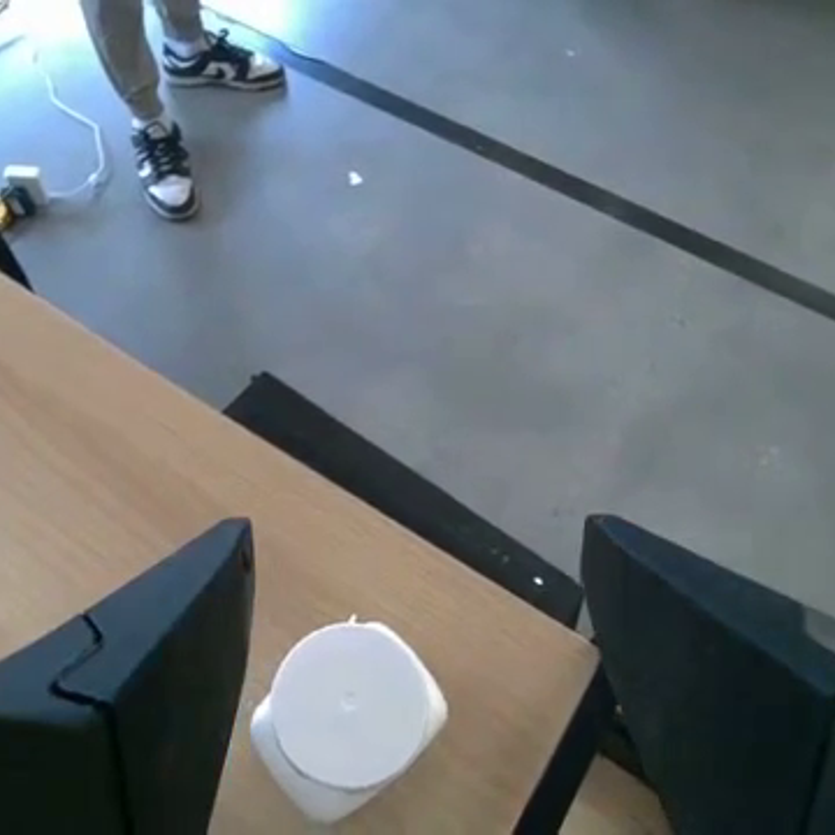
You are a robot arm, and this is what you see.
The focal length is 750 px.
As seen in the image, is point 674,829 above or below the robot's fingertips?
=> In the image, point 674,829 is below the robot's fingertips.
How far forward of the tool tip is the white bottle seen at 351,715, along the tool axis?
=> 0.048 metres forward.
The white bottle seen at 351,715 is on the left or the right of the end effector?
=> Left, judging by the image.
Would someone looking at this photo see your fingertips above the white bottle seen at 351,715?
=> Yes.
